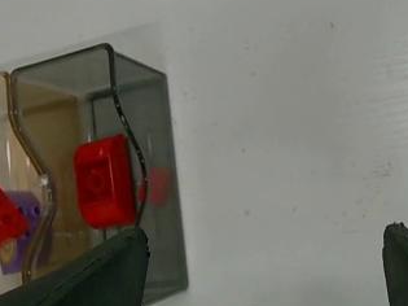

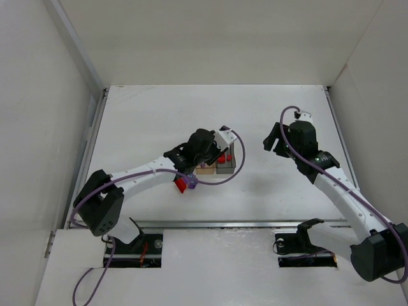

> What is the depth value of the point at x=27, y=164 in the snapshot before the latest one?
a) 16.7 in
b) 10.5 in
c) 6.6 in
a
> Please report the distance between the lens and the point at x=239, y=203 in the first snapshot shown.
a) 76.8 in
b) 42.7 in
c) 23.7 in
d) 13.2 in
d
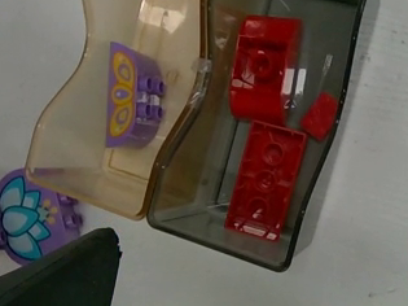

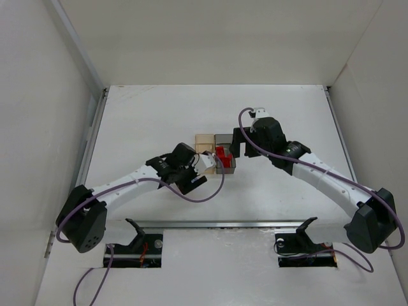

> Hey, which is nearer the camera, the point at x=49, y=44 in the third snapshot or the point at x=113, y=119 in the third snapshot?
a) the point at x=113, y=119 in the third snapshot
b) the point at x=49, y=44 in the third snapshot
a
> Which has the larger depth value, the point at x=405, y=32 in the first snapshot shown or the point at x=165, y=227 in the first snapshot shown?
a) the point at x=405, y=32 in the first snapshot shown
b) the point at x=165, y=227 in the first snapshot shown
b
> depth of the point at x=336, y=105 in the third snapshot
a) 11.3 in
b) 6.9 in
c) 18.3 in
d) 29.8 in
a
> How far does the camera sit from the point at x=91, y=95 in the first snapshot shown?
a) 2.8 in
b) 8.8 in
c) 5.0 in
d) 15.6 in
d
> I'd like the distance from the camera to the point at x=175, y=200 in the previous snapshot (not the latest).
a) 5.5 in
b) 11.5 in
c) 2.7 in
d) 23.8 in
b
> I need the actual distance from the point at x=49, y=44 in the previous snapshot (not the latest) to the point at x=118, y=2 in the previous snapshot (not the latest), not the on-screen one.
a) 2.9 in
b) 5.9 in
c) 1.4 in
a
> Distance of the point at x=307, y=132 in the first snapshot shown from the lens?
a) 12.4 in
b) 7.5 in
a
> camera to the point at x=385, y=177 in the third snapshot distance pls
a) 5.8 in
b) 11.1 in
b
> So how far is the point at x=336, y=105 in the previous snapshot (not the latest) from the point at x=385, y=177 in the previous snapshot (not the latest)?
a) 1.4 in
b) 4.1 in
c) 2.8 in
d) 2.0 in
d
